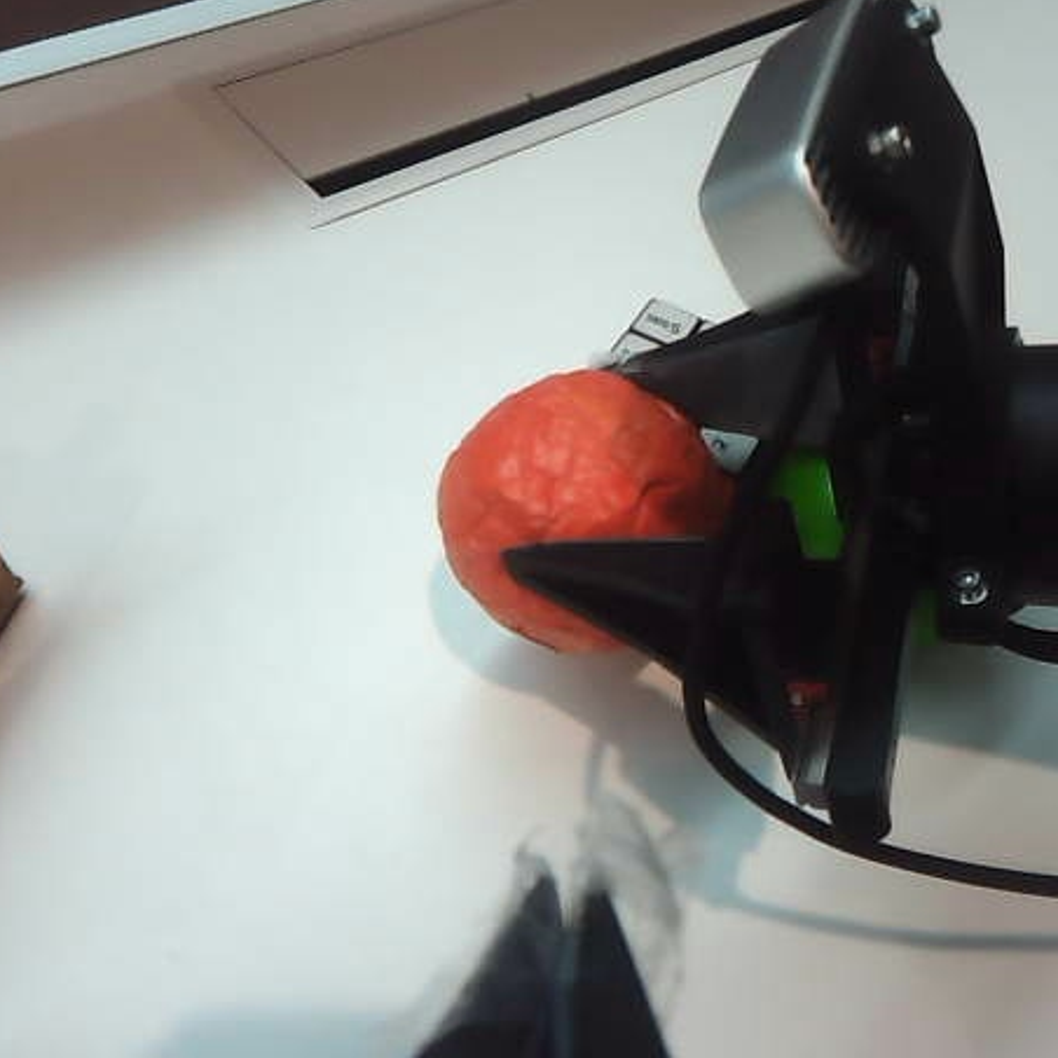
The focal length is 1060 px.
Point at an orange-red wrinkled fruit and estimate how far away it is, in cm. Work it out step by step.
Location: (579, 455)
Endpoints: (484, 605), (660, 401)
Size in pixels = √((660 − 484)² + (605 − 401)²) = 269 px
Actual size ≈ 6.8 cm
Distance from the camera = focal length × actual size / size in pixels = 1060 × 6.8 / 269 = 26.8 cm
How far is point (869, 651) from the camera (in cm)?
20.7
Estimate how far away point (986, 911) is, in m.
0.296
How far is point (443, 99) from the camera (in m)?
0.499
